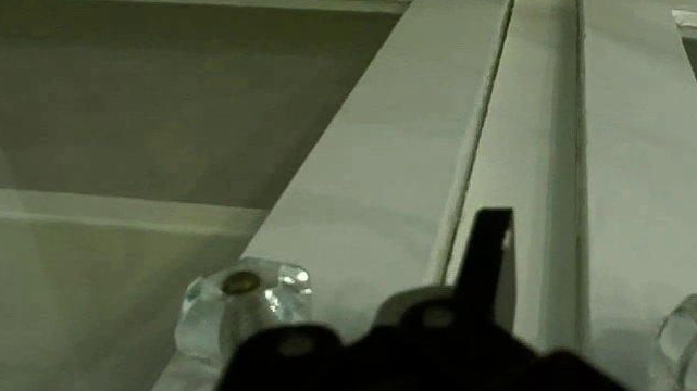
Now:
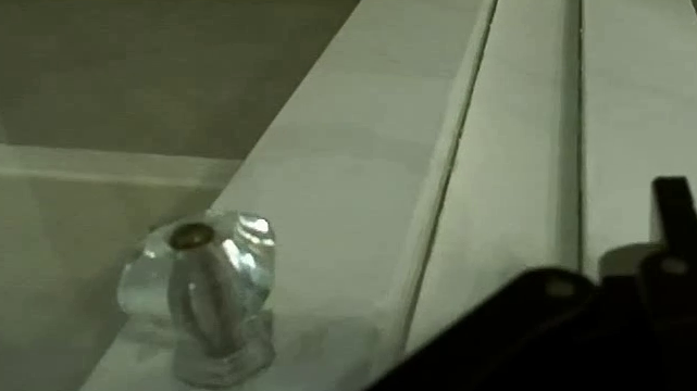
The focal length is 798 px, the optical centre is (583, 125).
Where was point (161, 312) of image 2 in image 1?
[211, 351]
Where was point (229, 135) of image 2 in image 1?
[243, 184]
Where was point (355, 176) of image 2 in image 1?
[372, 227]
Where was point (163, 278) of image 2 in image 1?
[215, 320]
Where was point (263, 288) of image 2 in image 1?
hidden
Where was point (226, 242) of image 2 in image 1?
[270, 289]
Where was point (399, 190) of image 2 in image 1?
[413, 240]
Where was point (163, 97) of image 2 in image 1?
[171, 143]
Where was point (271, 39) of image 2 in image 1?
[279, 89]
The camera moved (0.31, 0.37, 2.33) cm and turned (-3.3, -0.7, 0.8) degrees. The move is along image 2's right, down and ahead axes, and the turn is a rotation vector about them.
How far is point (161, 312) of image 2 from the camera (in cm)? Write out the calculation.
Same point in image 1: (211, 351)
Lens distortion: small
Corrected for the turn = (211, 351) rotated by (3.3, 0.7, -0.8) degrees = (231, 306)
Disparity in x = 231 - 161 = 70 px
Pixels from centre = 231 - 583 = -352 px
Depth = (focal length * move right - pixels from centre * move ahead) / disparity = (798 * 0.31 - (-352) * 2.33) / 70 = (247.38 - (-820.16)) / 70 = 1067.54 / 70 = 15.3 cm
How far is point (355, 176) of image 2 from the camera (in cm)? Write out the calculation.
Same point in image 1: (372, 227)
Lens distortion: small
Corrected for the turn = (372, 227) rotated by (3.3, 0.7, -0.8) degrees = (385, 183)
Disparity in x = 385 - 355 = 30 px
Pixels from centre = 385 - 583 = -198 px
Depth = (focal length * move right - pixels from centre * move ahead) / disparity = (798 * 0.31 - (-198) * 2.33) / 30 = (247.38 - (-461.34)) / 30 = 708.72 / 30 = 23.6 cm
